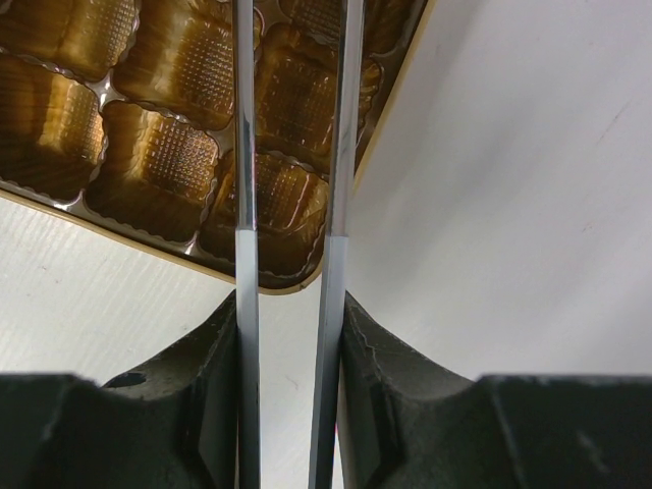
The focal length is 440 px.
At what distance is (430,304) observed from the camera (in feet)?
0.743

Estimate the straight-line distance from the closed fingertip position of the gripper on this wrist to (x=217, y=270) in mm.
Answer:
30

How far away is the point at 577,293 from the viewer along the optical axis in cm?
22.9

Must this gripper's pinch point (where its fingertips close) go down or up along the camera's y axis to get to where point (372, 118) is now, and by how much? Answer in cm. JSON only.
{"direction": "up", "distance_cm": 6.0}

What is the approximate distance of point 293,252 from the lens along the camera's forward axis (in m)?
0.183

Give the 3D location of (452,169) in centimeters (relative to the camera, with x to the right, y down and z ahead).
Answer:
(5.9, -3.5, 21.1)

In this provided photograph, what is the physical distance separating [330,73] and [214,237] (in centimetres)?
8.8

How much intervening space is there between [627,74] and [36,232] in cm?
28.6

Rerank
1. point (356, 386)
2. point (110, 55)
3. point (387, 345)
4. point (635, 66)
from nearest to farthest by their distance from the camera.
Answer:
point (356, 386) < point (387, 345) < point (110, 55) < point (635, 66)

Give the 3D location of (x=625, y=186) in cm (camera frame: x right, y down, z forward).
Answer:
(14.1, -2.7, 21.7)

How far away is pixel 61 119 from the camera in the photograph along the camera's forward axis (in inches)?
7.40

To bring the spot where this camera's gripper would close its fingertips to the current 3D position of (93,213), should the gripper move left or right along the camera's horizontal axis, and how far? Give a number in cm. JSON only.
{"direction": "left", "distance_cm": 7.1}

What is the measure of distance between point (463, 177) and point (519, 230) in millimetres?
39

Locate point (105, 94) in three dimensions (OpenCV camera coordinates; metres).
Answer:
(-0.073, -0.050, 0.140)

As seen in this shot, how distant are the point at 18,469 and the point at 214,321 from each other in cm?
7.9

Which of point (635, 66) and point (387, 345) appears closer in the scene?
point (387, 345)

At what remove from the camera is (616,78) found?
20.5cm

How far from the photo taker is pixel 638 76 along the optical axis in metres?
0.206

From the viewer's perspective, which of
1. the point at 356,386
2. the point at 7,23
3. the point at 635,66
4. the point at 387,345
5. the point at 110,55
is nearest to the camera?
the point at 356,386

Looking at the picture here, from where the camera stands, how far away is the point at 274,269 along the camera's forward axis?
0.563 ft

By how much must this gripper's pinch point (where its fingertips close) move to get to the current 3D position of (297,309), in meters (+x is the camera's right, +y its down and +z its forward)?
(-0.002, 0.016, 0.074)

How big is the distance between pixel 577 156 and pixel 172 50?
18.8 cm

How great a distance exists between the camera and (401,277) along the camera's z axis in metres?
0.222

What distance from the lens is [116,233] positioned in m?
0.152

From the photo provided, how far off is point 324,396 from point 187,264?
75 mm

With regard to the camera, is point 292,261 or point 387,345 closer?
point 387,345

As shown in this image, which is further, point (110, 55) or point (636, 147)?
point (636, 147)
